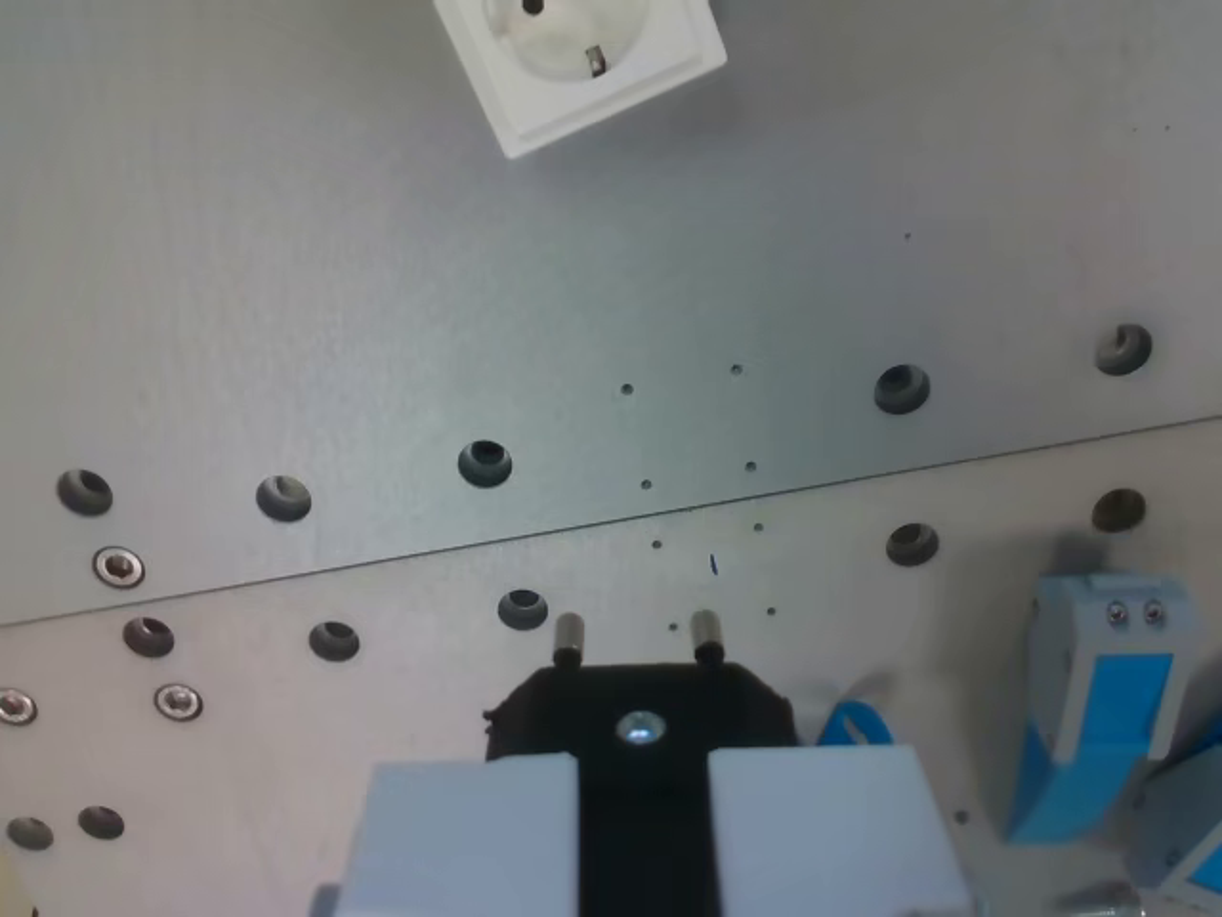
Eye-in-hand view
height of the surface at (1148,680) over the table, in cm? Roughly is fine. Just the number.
4
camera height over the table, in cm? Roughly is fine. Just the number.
35
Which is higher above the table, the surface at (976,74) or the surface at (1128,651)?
surface at (1128,651)
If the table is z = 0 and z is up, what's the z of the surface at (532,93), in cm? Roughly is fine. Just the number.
5
